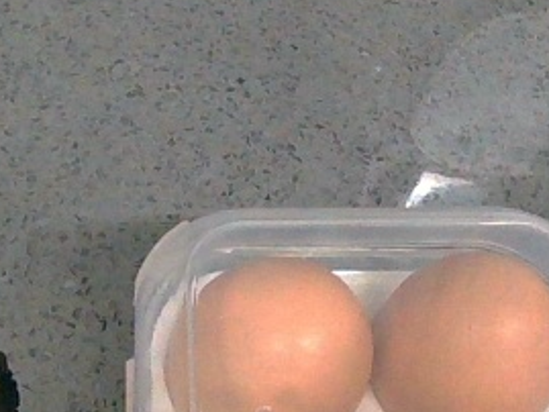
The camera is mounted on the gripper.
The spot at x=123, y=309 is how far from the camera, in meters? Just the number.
0.22
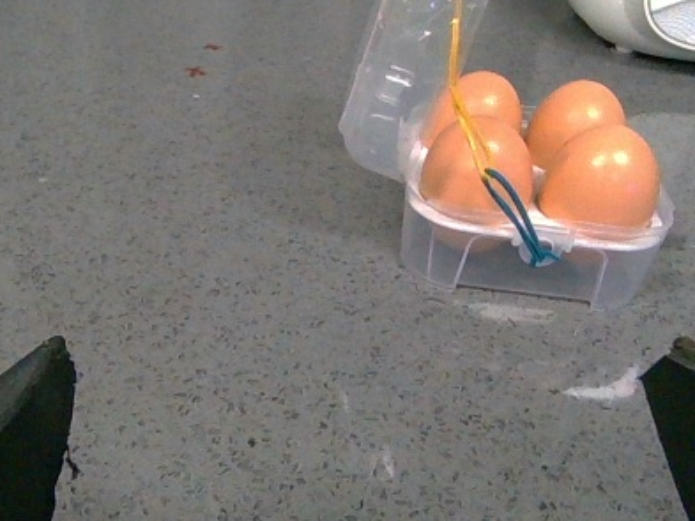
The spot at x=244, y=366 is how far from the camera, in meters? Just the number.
0.24
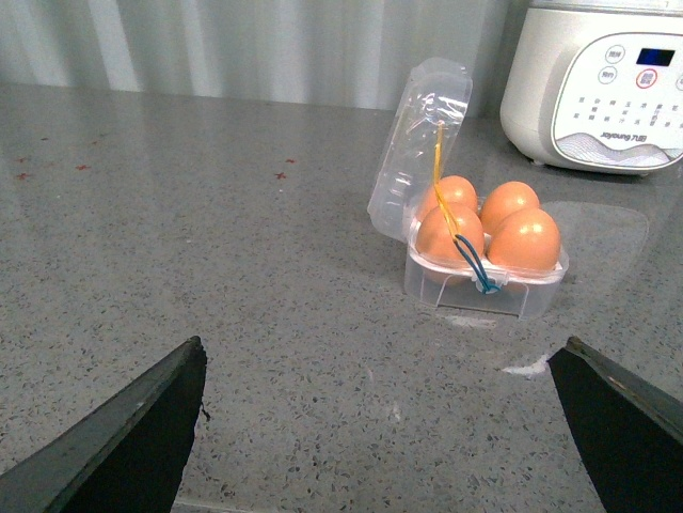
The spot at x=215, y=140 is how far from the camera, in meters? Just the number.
0.55
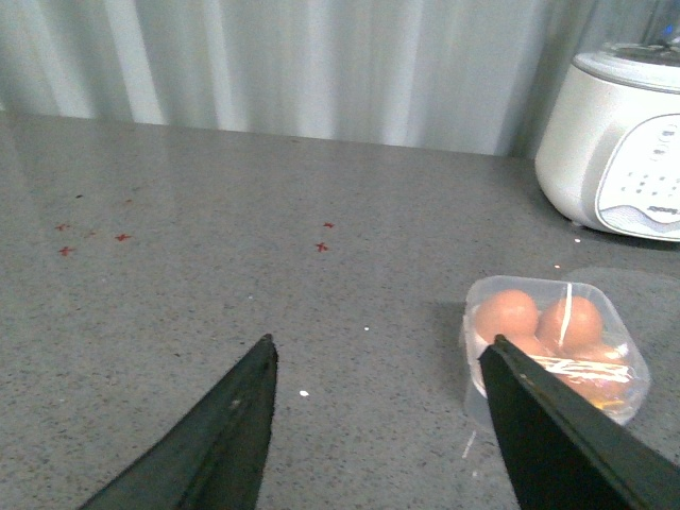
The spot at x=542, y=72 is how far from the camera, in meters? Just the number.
0.65
